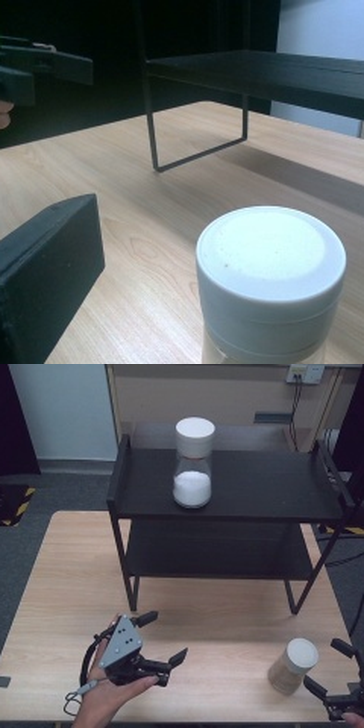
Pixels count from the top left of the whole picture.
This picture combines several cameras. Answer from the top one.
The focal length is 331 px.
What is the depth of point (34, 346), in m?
0.063
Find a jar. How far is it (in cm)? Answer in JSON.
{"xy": [270, 281], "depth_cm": 10.9}
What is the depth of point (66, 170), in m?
0.553
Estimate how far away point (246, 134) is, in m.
0.679
